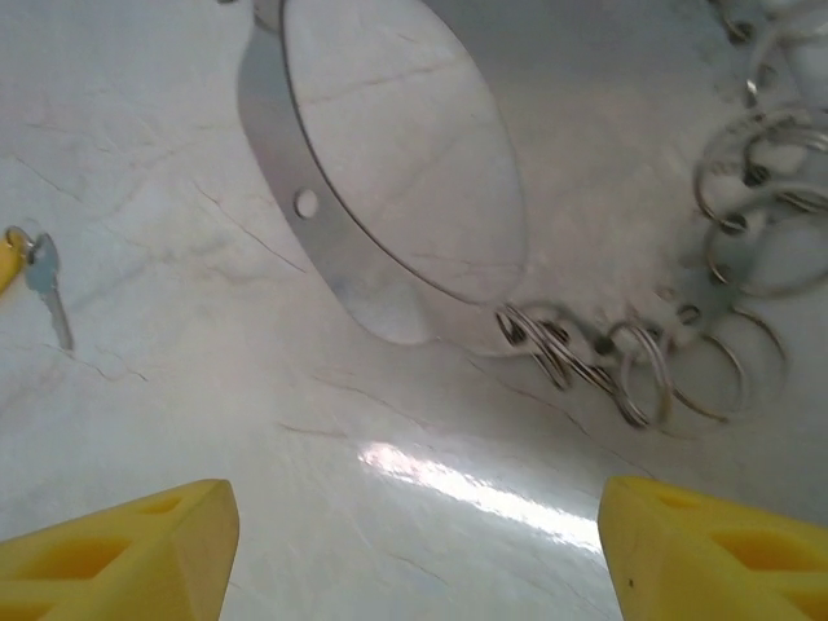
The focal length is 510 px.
The gripper backs away from the key seen at (42, 261) by moving to the right.
Gripper direction (vertical, image) to get away from the metal plate seen at (613, 91): down.
With the metal plate seen at (613, 91) as the reference, the key seen at (42, 261) lies to the left in the picture.
versus the key seen at (42, 261), the metal plate seen at (613, 91) in camera depth: closer
Vertical direction of the metal plate seen at (613, 91) from the key seen at (42, 261) in the frame: up
